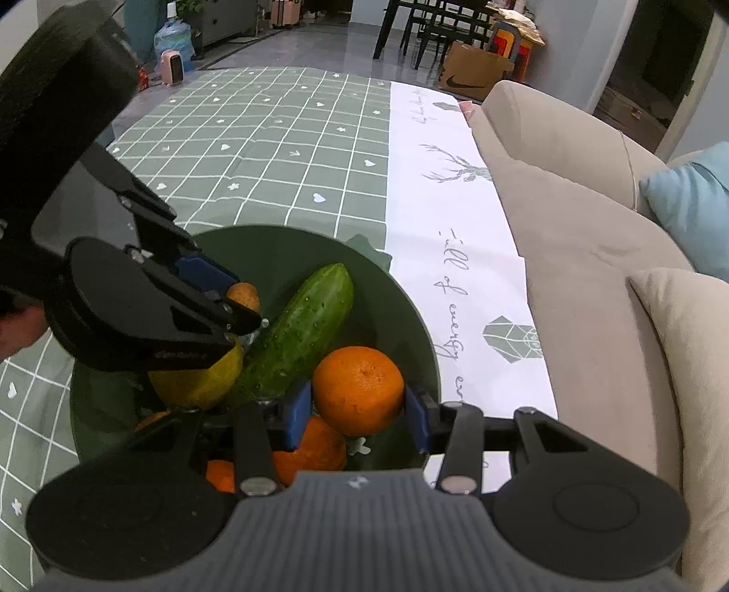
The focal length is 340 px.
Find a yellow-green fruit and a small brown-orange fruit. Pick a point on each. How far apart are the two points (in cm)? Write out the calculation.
Yellow-green fruit: pixel (201, 383), depth ≈ 17.2 cm
Small brown-orange fruit: pixel (244, 294), depth ≈ 20.4 cm
Difference in the image plane ≈ 5.3 cm
Depth difference = 20.4 - 17.2 = 3.2 cm
Straight-line distance = sqrt(difference in the image plane^2 + depth difference^2) = sqrt(5.3^2 + 3.2^2) = 6.2 cm
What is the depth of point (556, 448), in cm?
7.2
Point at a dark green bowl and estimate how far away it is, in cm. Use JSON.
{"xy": [283, 246], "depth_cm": 21.5}
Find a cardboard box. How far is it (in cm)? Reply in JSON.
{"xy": [474, 68], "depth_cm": 171.9}
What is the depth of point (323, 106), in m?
0.51
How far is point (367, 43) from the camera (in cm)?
268.6
